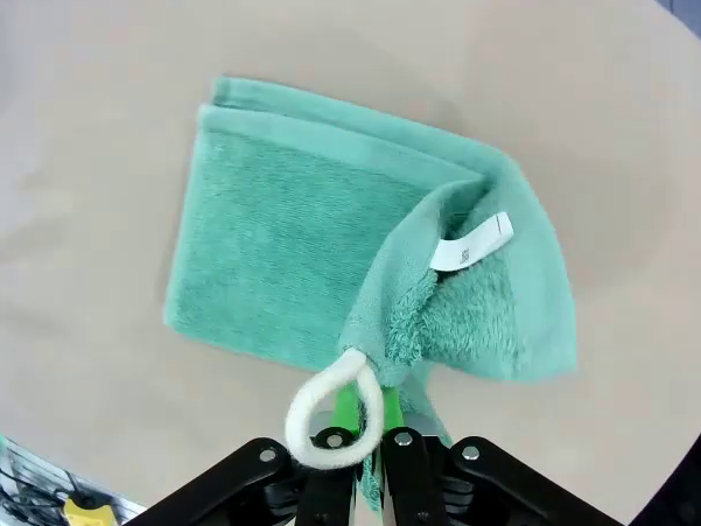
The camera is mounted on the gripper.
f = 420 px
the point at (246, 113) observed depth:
10 inches
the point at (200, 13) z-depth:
9 inches
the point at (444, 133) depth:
10 inches
